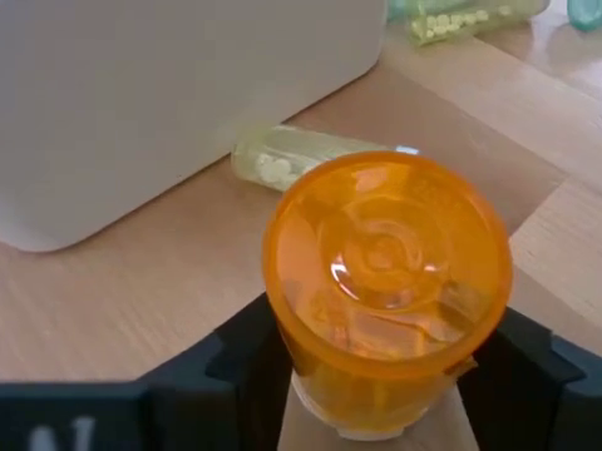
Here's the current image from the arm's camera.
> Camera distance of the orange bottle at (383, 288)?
In camera coordinates, the orange bottle at (383, 288) has a depth of 0.070m.
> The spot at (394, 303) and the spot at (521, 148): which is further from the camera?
Between the spot at (394, 303) and the spot at (521, 148), the greater distance from the camera belongs to the spot at (521, 148).
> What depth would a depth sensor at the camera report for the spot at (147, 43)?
In camera coordinates, the spot at (147, 43) has a depth of 0.114m.
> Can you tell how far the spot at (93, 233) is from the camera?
The camera sees the spot at (93, 233) at a depth of 0.155m.
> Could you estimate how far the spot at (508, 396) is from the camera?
In this image, the depth of the spot at (508, 396) is roughly 0.070m.
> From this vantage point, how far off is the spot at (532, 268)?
The spot at (532, 268) has a depth from the camera of 0.129m.
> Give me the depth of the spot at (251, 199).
The distance between the camera and the spot at (251, 199) comes out to 0.157m.
